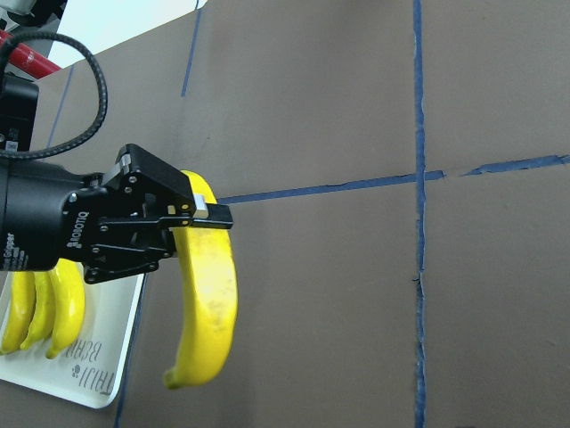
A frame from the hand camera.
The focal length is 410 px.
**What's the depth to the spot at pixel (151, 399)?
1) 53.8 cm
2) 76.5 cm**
1

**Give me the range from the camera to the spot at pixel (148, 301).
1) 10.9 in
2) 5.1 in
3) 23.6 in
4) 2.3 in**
3

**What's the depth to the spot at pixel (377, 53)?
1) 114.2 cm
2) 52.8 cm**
2

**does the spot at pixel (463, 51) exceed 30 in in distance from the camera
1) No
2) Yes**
1

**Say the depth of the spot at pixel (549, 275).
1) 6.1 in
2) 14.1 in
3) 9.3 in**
2

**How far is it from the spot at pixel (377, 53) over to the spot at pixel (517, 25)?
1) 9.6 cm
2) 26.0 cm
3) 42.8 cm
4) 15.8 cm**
4

